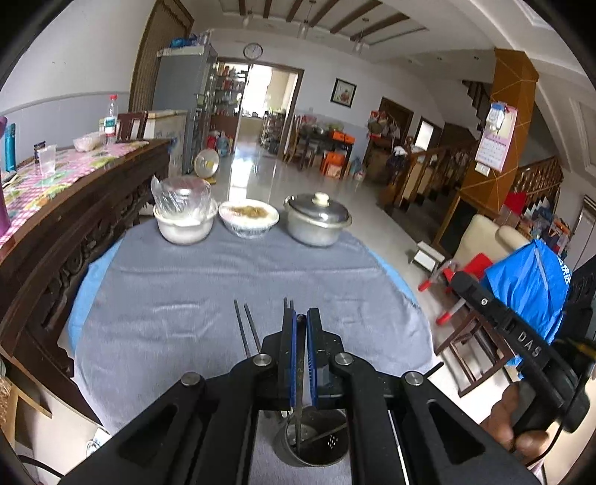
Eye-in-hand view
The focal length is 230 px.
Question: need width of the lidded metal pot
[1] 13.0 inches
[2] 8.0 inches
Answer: [2]

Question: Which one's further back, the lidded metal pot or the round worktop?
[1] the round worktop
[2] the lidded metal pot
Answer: [2]

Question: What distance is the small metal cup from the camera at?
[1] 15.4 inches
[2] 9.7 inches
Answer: [2]

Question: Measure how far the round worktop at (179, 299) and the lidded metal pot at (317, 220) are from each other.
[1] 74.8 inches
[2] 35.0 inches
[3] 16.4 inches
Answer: [3]

